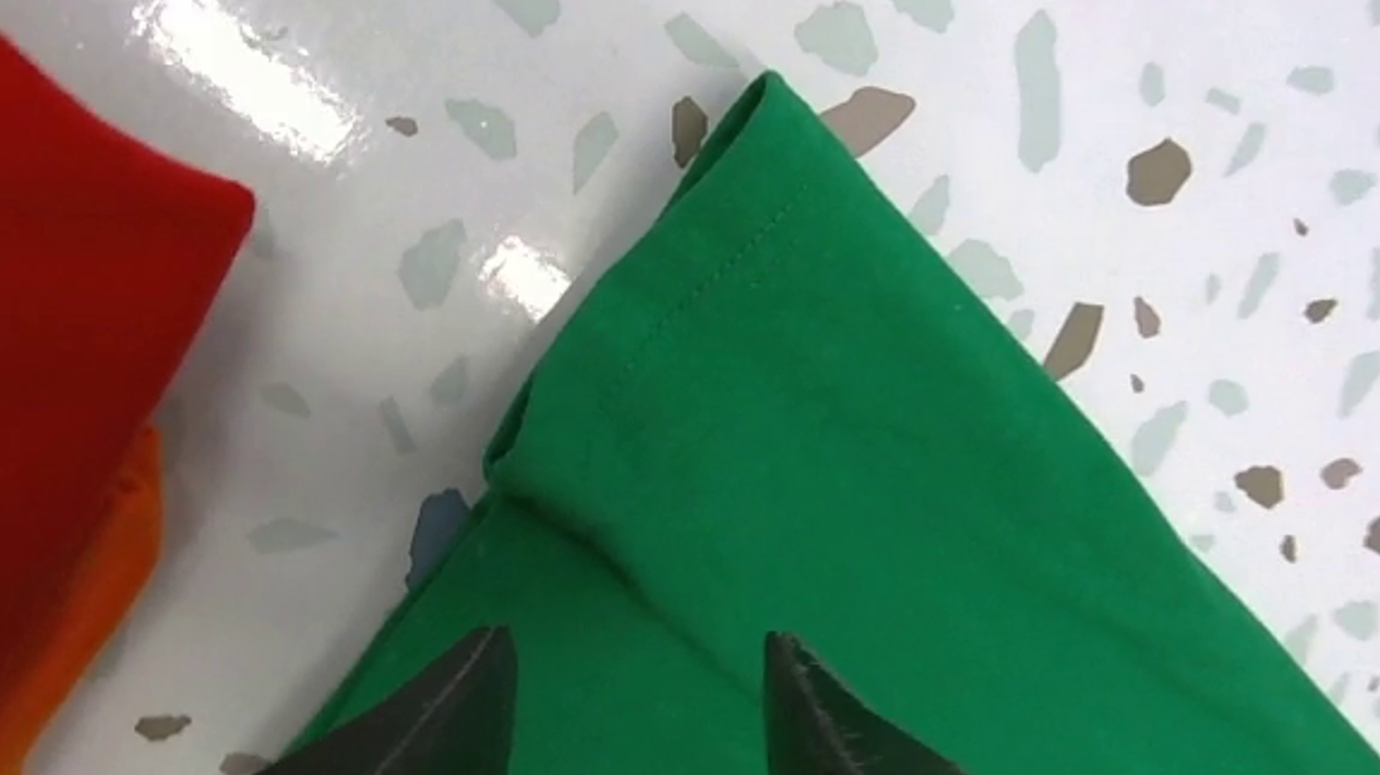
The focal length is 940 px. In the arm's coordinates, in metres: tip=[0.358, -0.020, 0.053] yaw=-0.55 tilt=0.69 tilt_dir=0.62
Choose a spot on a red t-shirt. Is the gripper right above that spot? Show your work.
Red t-shirt: pixel (25, 344)
Going straight down, the gripper lands at: (577, 573)
Error right in the image ≈ -0.076 m
Error up in the image ≈ 0.050 m
Image right, in the arm's axes = (cos(yaw), sin(yaw)) = (cos(-0.55), sin(-0.55)) = (0.853, -0.523)
Image up, in the arm's axes = (-sin(yaw), cos(yaw)) = (0.523, 0.853)
Move = error right × image right + error up × image up = -0.076 × (0.853, -0.523) + 0.050 × (0.523, 0.853) = (-0.039, 0.082) m
Goal = tip + move = (0.358, -0.020) + (-0.039, 0.082) = (0.319, 0.062) m
Distance to move = √((-0.039)² + 0.082²) = 0.091 m
Lined up (within 0.02 m)? 0.091 ≥ 0.02, so no
